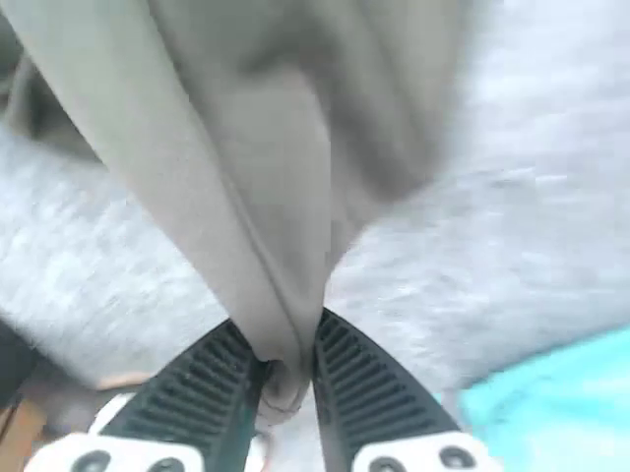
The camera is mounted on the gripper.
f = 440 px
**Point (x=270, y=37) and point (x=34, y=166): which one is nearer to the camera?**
point (x=270, y=37)

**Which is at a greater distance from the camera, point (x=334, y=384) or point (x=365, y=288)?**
point (x=365, y=288)

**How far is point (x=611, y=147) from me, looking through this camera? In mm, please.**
199

